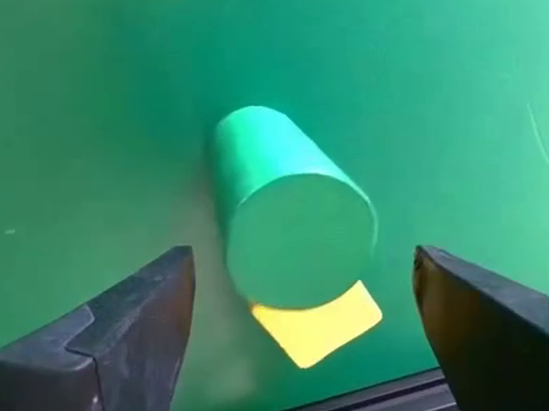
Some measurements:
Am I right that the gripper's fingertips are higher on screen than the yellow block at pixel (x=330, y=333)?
yes
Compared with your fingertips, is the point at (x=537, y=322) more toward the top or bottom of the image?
bottom
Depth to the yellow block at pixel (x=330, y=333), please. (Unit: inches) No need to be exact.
5
